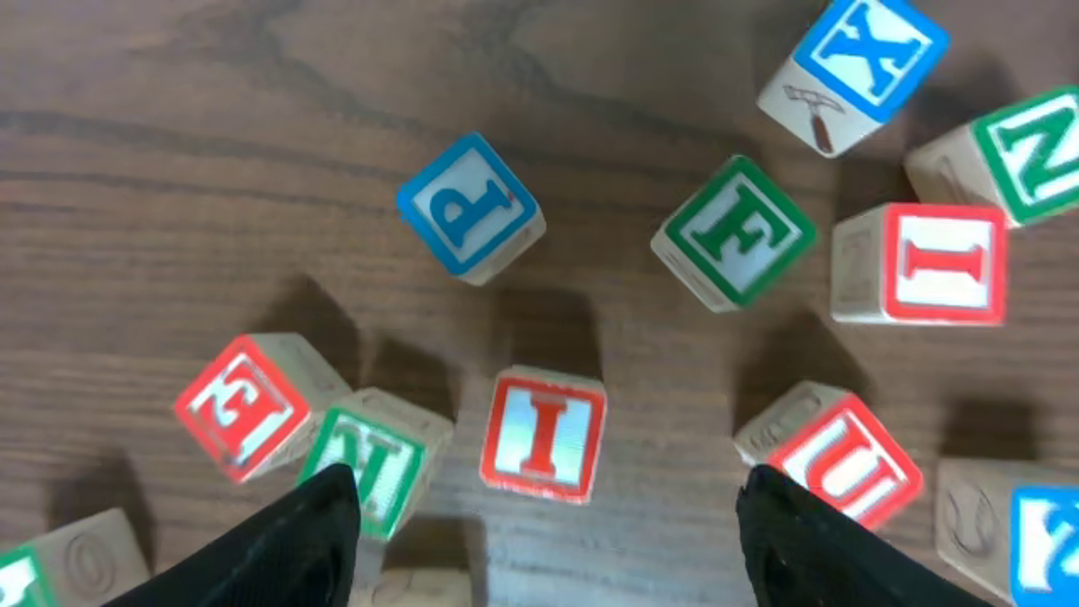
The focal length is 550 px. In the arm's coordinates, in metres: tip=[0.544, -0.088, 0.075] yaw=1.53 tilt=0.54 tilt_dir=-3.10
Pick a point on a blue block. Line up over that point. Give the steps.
Blue block: at (466, 204)
Where the gripper would land: (547, 448)
Gap right in the picture ~ -0.022 m
Gap up in the picture ~ 0.063 m
Picture right, in the arm's axes = (cos(yaw), sin(yaw)) = (cos(1.53), sin(1.53)) = (0.041, 0.999)
Picture up, in the arm's axes = (-sin(yaw), cos(yaw)) = (-0.999, 0.041)
Move = gap right * picture right + gap up * picture up = -0.022 * (0.041, 0.999) + 0.063 * (-0.999, 0.041) = (-0.064, -0.019) m
Goal = tip + move = (0.544, -0.088) + (-0.064, -0.019) = (0.480, -0.107) m
Length of the move = sqrt((-0.064)**2 + (-0.019)**2) = 0.067 m
Lined up already (within 0.02 m)? 0.067 >= 0.02, so no
